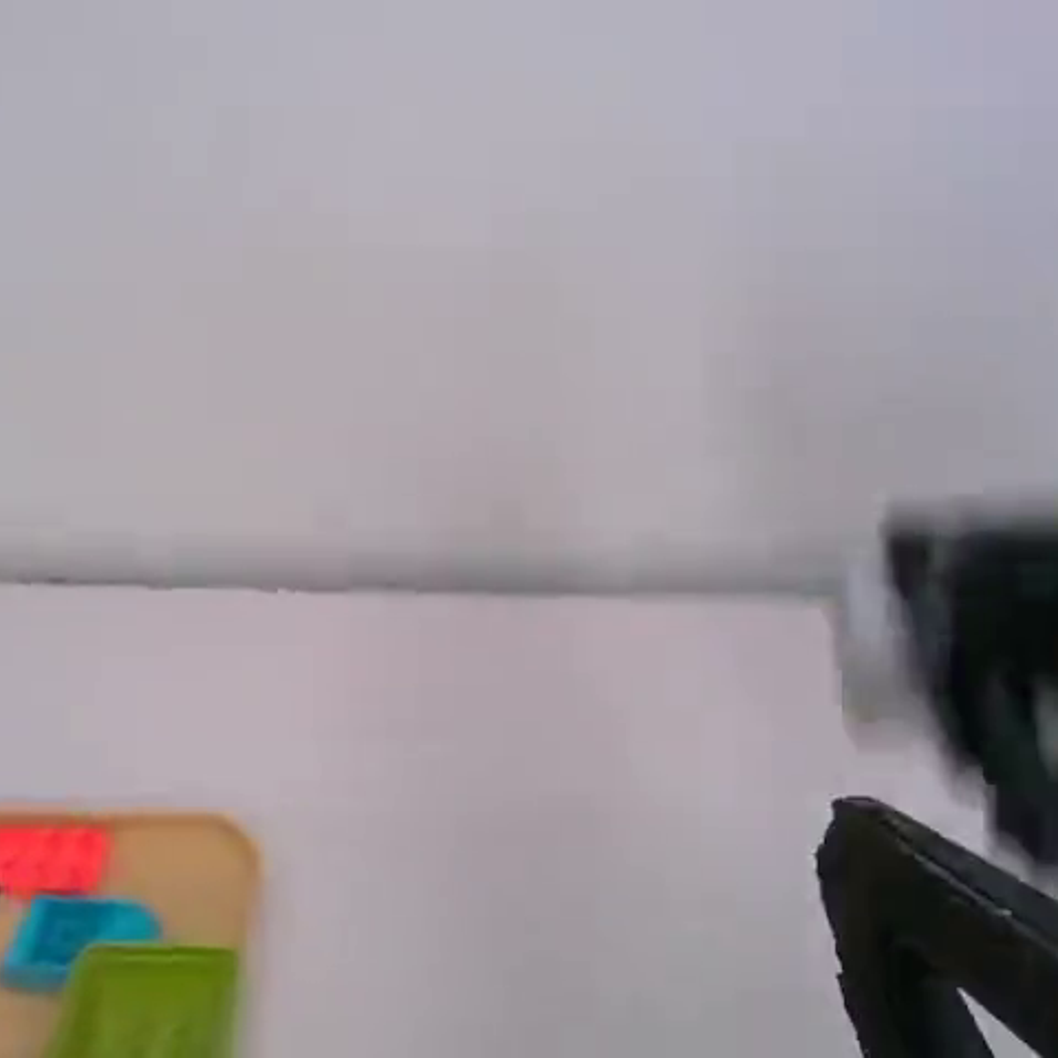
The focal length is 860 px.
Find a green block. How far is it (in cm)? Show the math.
Pixel: (142, 1001)
Edges: (62, 1000), (232, 1000)
Size in pixels = 232 - 62 = 170 px
True size ≈ 6.3 cm
Depth = focal length · true size / size in pixels = 860 · 6.3 / 170 = 31.9 cm
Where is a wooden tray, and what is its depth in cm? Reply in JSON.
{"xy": [190, 865], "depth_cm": 41.4}
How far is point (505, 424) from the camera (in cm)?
52.6
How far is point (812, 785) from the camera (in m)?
0.441
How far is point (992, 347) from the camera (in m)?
0.473
